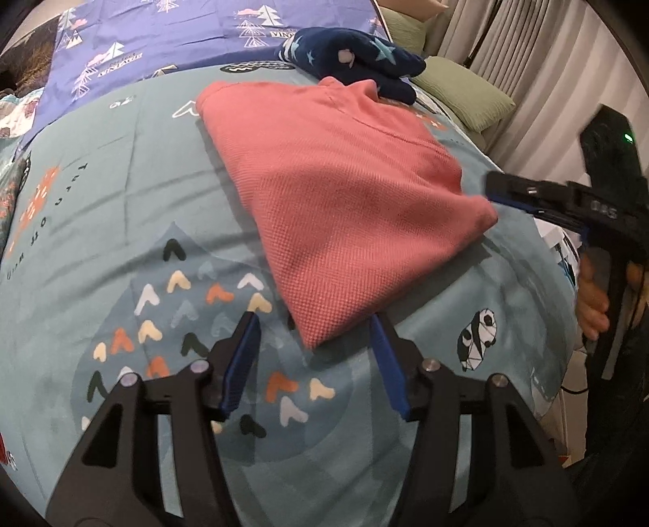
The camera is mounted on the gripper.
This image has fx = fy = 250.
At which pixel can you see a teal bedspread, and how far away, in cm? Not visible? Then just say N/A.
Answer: (x=122, y=211), 14 cm
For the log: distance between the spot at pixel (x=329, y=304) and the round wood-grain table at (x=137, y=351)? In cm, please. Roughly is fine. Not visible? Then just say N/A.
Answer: N/A
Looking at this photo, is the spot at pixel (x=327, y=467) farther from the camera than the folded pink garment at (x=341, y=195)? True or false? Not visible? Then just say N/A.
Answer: False.
